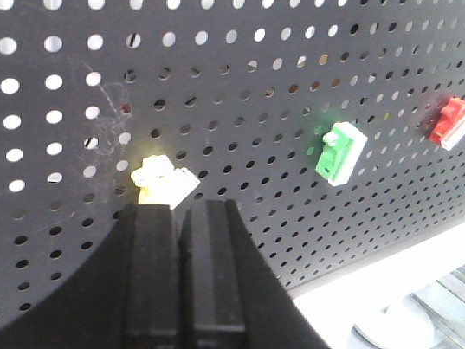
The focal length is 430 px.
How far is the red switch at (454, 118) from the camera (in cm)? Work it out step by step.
Physical size ~ 3.6 cm
Edge pixels: (443, 146), (463, 100)
Size in pixels = sqrt((463 - 443)**2 + (146 - 100)**2) = 50 px
Depth = focal length * physical size / size in pixels = 430 * 3.6 / 50 = 31.0 cm
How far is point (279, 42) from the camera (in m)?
0.22
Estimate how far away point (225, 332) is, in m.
0.07
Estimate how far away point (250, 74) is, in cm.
22.0
